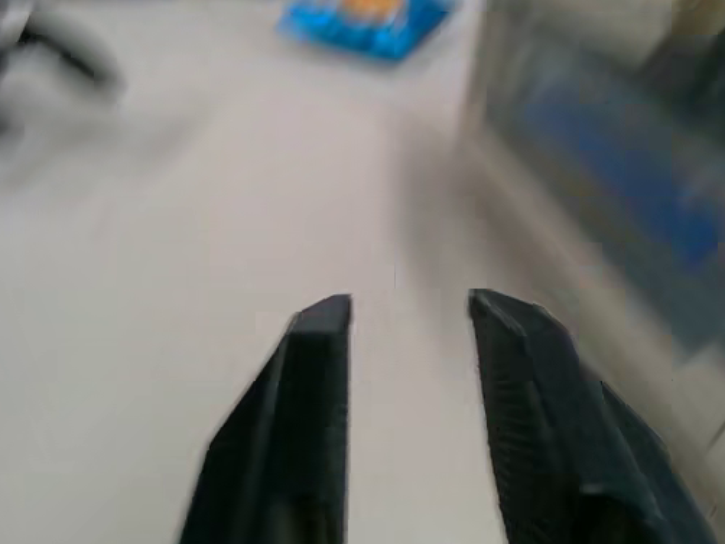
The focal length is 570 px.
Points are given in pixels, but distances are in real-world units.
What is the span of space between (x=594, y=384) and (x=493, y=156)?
29.8cm

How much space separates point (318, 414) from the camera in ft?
0.214

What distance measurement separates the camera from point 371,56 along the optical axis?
564mm

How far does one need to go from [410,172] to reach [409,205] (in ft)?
0.147

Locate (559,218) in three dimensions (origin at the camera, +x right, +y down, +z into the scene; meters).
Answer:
(0.099, -0.027, 0.280)

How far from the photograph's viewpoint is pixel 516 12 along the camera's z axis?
0.308 m

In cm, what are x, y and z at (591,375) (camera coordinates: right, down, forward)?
(2.7, 1.2, 6.7)

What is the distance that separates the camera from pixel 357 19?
0.553 metres

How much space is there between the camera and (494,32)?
334 millimetres

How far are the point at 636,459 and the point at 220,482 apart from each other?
4.4cm

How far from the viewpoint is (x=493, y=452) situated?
0.264ft

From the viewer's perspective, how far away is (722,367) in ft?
0.607

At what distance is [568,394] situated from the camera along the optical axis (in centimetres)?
6.4

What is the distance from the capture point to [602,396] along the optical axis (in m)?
0.064

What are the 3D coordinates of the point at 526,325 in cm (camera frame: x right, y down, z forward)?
(2.2, 0.7, 7.5)
